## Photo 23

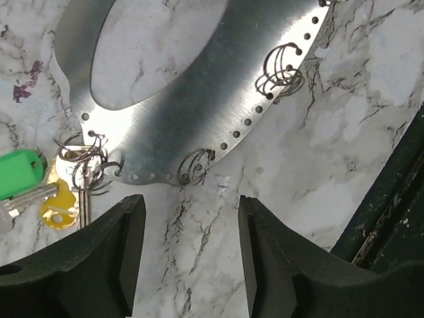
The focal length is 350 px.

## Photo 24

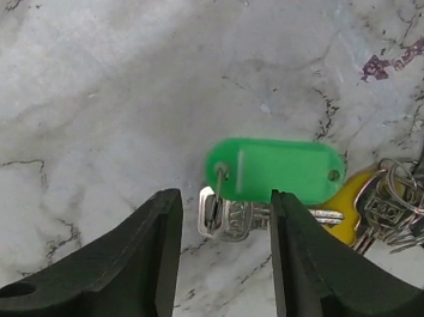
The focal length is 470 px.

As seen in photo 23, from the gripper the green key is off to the left.
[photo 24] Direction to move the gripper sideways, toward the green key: right.
